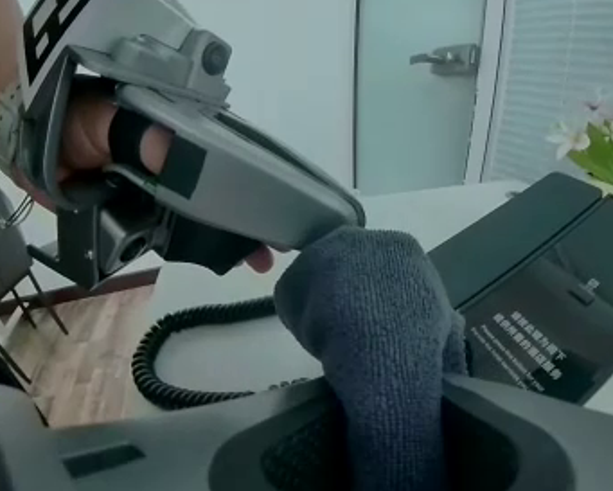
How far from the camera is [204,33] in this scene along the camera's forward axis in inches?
4.85

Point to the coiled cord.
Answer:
(148, 366)

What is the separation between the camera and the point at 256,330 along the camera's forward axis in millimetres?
189

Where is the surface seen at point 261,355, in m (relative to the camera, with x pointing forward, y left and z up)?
(0.170, 0.030, -0.068)

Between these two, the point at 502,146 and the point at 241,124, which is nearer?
the point at 241,124

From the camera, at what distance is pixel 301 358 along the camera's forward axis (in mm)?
164

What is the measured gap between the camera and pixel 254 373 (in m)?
0.160

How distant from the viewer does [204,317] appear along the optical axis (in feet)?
0.640

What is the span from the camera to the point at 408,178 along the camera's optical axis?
92.9 cm

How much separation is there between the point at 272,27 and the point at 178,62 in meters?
1.320

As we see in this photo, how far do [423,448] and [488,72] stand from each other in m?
0.681

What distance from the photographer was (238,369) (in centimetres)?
16.3

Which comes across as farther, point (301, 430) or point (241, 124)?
point (241, 124)

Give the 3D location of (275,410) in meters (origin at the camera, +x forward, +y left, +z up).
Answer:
(0.077, 0.011, -0.049)

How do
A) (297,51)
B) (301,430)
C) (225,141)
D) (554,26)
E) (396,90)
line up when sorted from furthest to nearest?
(297,51) → (396,90) → (554,26) → (225,141) → (301,430)

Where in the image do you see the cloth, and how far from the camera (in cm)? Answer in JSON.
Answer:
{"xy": [369, 312], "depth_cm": 8.0}

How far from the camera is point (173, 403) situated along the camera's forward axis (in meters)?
0.143

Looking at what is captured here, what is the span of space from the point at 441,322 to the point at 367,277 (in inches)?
1.20

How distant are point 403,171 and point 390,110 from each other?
25.7 centimetres
